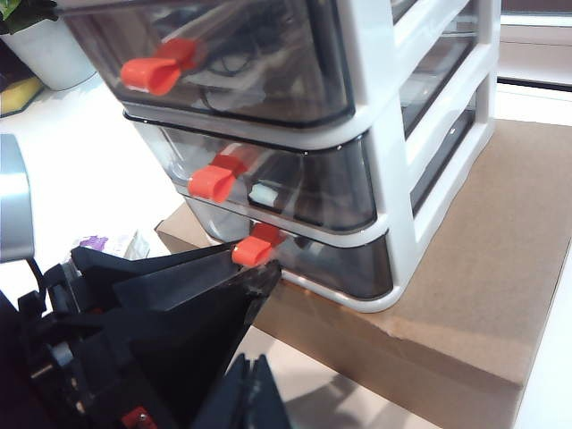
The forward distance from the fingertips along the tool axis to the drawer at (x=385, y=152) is 7.6 cm.
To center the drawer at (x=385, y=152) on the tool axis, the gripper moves 4.2 cm to the right and 2.3 cm up.
